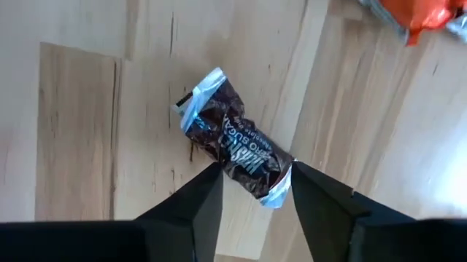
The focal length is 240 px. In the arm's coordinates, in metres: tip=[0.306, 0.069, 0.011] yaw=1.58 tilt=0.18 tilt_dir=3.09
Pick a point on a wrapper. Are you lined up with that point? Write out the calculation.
Wrapper: pixel (224, 134)
Going straight down, the gripper lands at: (260, 171)
Offset right in the picture ≈ -0.016 m
Offset up in the picture ≈ 0.017 m
Picture right, in the arm's axes = (cos(yaw), sin(yaw)) = (cos(1.58), sin(1.58)) = (-0.009, 1.000)
Picture up, in the arm's axes = (-sin(yaw), cos(yaw)) = (-1.000, -0.009)
Move = offset right × picture right + offset up × picture up = -0.016 × (-0.009, 1.000) + 0.017 × (-1.000, -0.009) = (-0.017, -0.016) m
Goal = tip + move = (0.306, 0.069) + (-0.017, -0.016) = (0.289, 0.053) m
Distance to move = √((-0.017)² + (-0.016)²) = 0.023 m
Lined up (within 0.02 m)? 0.023 ≥ 0.02, so no
